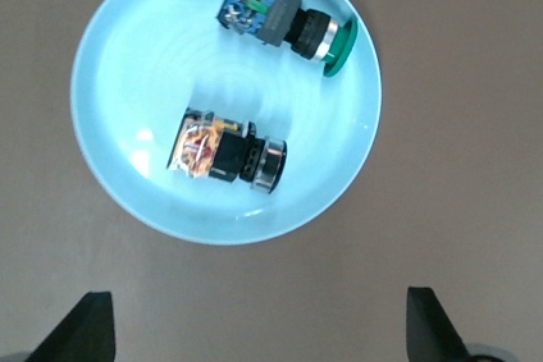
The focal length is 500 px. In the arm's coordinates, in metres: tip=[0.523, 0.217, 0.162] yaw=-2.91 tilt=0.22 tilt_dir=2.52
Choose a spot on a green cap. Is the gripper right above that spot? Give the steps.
Green cap: pixel (343, 47)
Where the gripper would land: (243, 160)
Gap right in the image ≈ 0.061 m
Gap up in the image ≈ 0.066 m
Image right, in the arm's axes = (cos(yaw), sin(yaw)) = (cos(-2.91), sin(-2.91)) = (-0.973, -0.230)
Image up, in the arm's axes = (-sin(yaw), cos(yaw)) = (0.230, -0.973)
Move = gap right × image right + gap up × image up = 0.061 × (-0.973, -0.230) + 0.066 × (0.230, -0.973) = (-0.044, -0.078) m
Target = tip + move = (0.523, 0.217) + (-0.044, -0.078) = (0.479, 0.139) m
Length of the move = √((-0.044)² + (-0.078)²) = 0.090 m
Lined up (within 0.02 m)? 0.090 ≥ 0.02, so no
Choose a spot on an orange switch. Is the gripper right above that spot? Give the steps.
Orange switch: pixel (231, 154)
Where the gripper would land: (243, 160)
Gap right in the image ≈ -0.007 m
Gap up in the image ≈ 0.005 m
Image right, in the arm's axes = (cos(yaw), sin(yaw)) = (cos(-2.91), sin(-2.91)) = (-0.973, -0.230)
Image up, in the arm's axes = (-sin(yaw), cos(yaw)) = (0.230, -0.973)
Move = gap right × image right + gap up × image up = -0.007 × (-0.973, -0.230) + 0.005 × (0.230, -0.973) = (0.008, -0.003) m
Target = tip + move = (0.523, 0.217) + (0.008, -0.003) = (0.531, 0.214) m
Length of the move = √(0.008² + (-0.003)²) = 0.009 m
Lined up (within 0.02 m)? 0.009 < 0.02, so yes
